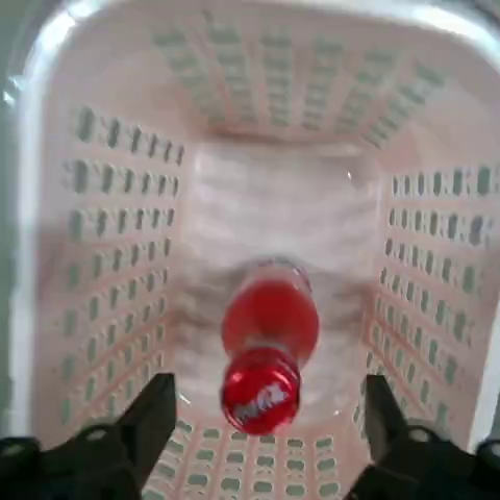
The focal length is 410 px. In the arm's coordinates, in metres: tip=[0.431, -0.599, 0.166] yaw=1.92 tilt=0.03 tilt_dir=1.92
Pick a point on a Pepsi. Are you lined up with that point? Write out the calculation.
Pepsi: pixel (272, 318)
Going straight down, the gripper lands at: (272, 386)
Error right in the picture: about -0.001 m
Error up in the picture: about 0.018 m
Picture right, in the arm's axes = (cos(yaw), sin(yaw)) = (cos(1.92), sin(1.92)) = (-0.342, 0.940)
Picture up, in the arm's axes = (-sin(yaw), cos(yaw)) = (-0.940, -0.342)
Move = error right * picture right + error up * picture up = -0.001 * (-0.342, 0.940) + 0.018 * (-0.940, -0.342) = (-0.017, -0.007) m
Target = tip + move = (0.431, -0.599) + (-0.017, -0.007) = (0.414, -0.606) m
Distance to move = sqrt((-0.017)^2 + (-0.007)^2) = 0.018 m
Lined up (within 0.02 m)? 0.018 < 0.02, so yes
